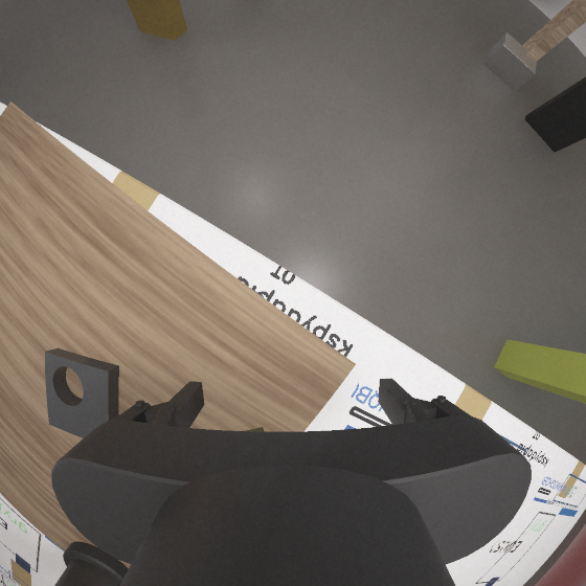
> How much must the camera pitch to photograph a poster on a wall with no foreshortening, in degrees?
85
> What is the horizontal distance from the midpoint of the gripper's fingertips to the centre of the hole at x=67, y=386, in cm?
17
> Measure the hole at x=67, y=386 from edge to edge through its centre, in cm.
3
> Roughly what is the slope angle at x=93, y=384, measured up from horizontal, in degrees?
0
